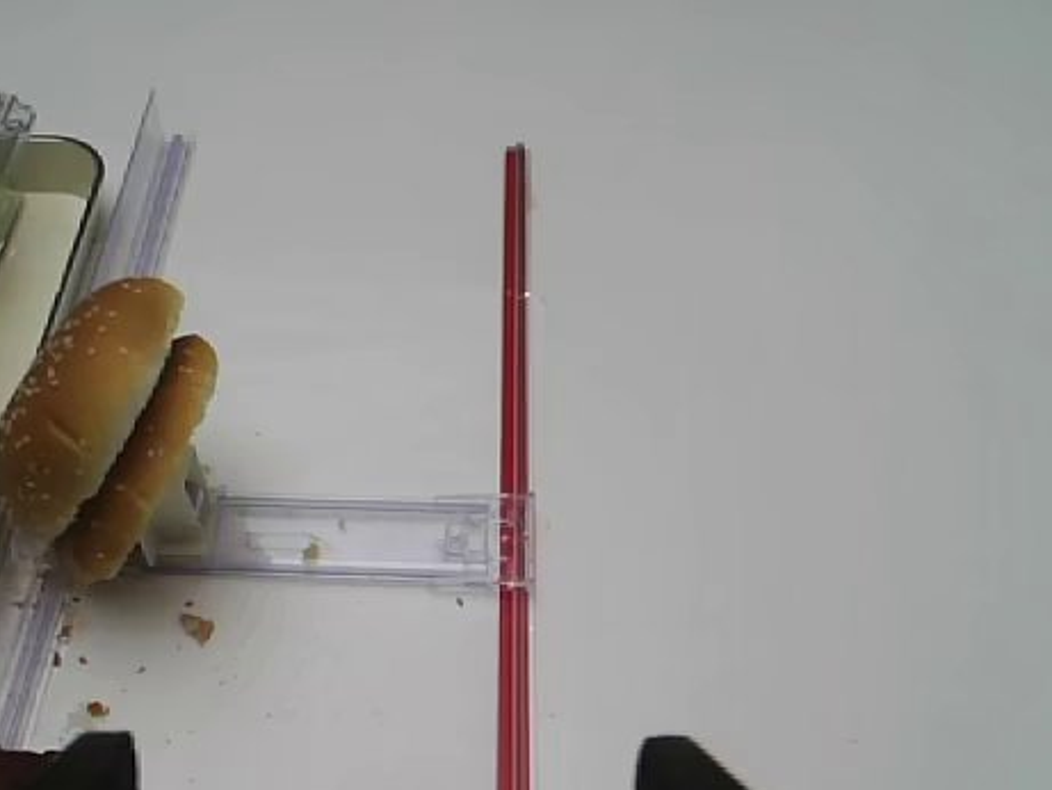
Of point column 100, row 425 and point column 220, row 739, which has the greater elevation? Point column 100, row 425 is higher.
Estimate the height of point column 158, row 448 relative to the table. Its height is 7 centimeters.
